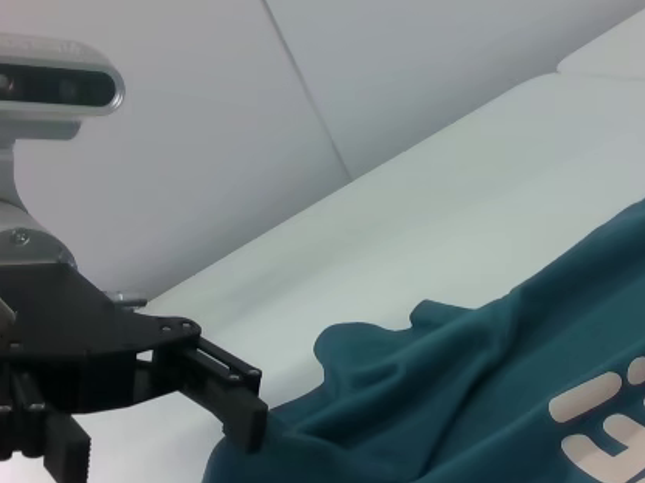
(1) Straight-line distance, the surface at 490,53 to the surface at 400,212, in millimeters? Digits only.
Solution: 260
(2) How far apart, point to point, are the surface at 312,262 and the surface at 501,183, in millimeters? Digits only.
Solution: 165
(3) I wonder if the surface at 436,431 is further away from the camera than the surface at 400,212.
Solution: no
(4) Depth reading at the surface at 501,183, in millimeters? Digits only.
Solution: 724
